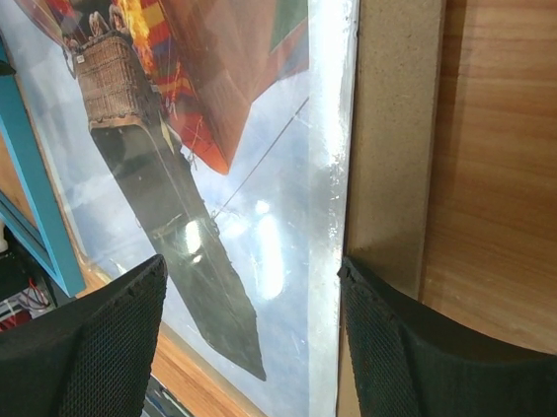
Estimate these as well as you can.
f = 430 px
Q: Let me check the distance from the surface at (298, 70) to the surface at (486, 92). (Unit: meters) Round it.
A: About 0.05 meters
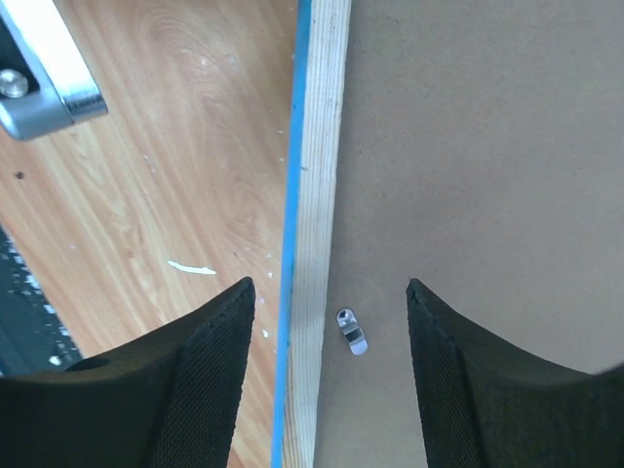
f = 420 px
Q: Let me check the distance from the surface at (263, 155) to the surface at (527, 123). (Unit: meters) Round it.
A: About 0.17 meters
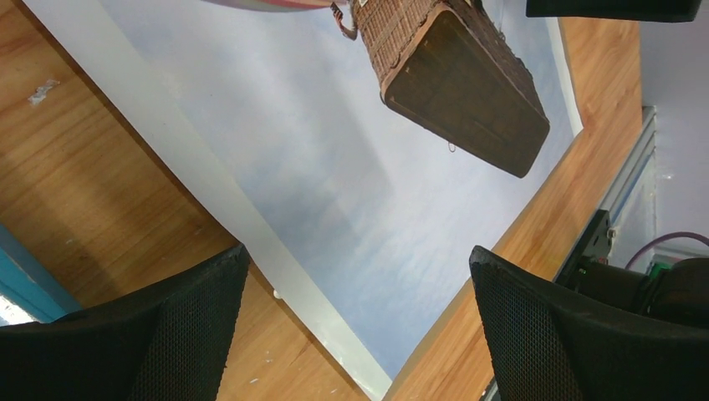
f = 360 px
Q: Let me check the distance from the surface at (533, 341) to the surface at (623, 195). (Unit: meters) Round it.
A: About 0.50 meters
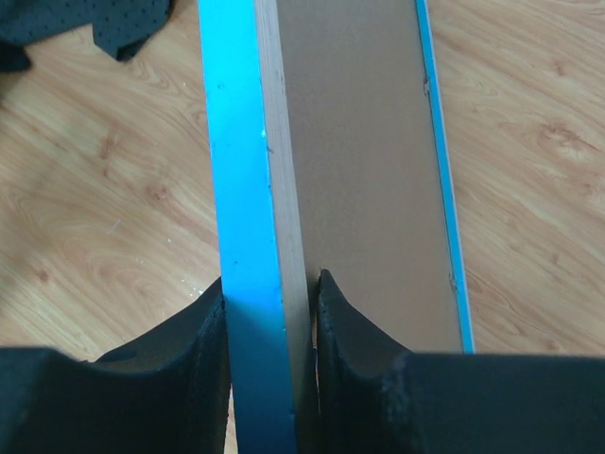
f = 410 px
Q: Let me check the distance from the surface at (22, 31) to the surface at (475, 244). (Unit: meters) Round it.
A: About 0.59 meters
